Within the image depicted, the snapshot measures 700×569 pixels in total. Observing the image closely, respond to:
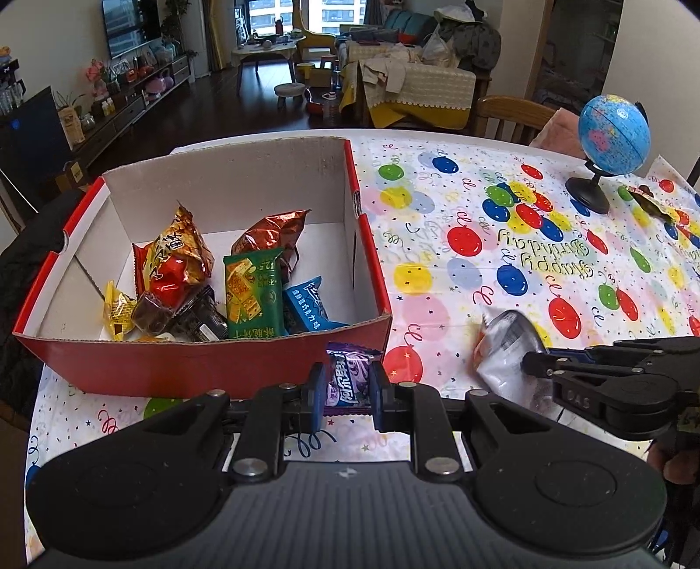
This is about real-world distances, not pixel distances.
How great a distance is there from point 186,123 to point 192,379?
2939 mm

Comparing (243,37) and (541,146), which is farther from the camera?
(243,37)

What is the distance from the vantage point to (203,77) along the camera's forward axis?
341.4 centimetres

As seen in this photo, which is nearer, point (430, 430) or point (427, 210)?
point (430, 430)

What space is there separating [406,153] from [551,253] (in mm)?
273

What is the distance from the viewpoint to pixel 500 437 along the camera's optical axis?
0.217 ft

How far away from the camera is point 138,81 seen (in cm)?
217.1

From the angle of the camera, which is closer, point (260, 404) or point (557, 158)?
point (260, 404)

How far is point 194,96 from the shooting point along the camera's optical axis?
2.85m

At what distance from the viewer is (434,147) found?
1.672ft

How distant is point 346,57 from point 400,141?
2475 millimetres

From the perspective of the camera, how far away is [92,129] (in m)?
1.71

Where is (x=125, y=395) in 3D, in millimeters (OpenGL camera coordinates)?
(-193, -90, -229)

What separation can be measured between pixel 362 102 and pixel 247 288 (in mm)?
1906

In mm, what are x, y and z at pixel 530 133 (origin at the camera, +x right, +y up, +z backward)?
(549, 473, -783)

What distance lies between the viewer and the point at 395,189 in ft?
1.39

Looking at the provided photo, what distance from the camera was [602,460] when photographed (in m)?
0.05

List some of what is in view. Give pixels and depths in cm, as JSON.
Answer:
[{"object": "red cardboard box", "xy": [210, 372], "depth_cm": 19.1}, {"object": "small purple candy packet", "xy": [348, 383], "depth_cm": 14.0}, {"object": "wooden chair", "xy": [512, 114], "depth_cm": 74.4}]
